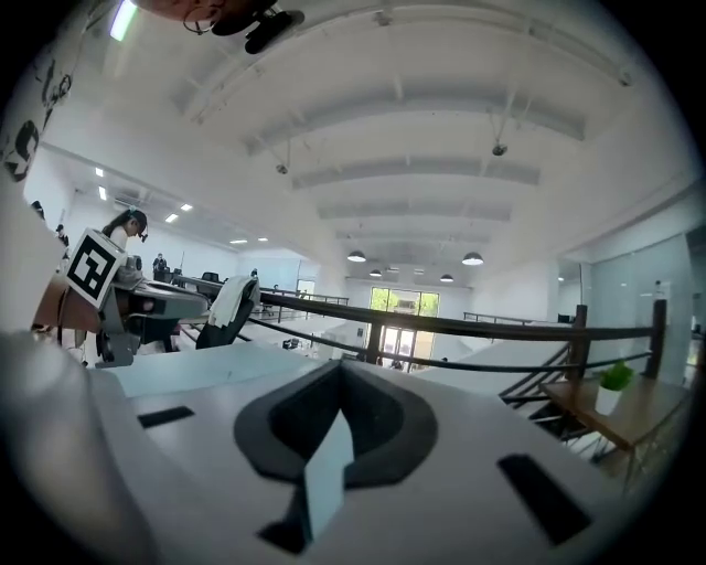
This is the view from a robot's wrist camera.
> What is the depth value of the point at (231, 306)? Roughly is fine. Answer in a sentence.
The point at (231, 306) is at a depth of 102 cm.
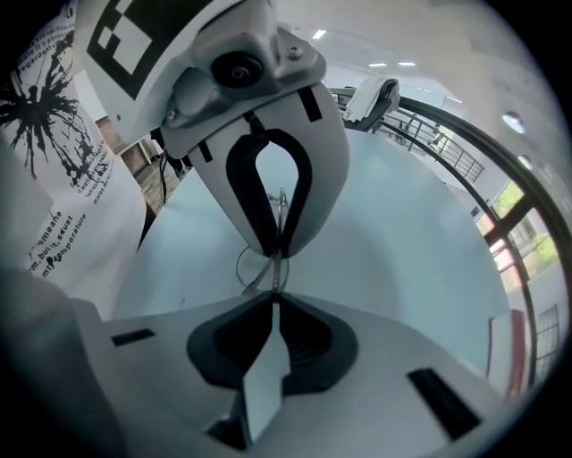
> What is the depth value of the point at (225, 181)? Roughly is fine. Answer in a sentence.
The point at (225, 181) is at a depth of 10 cm.
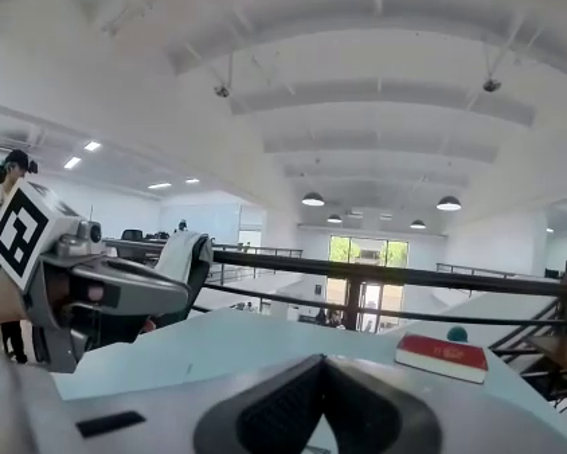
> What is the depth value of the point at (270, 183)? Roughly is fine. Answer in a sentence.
The point at (270, 183) is at a depth of 596 cm.
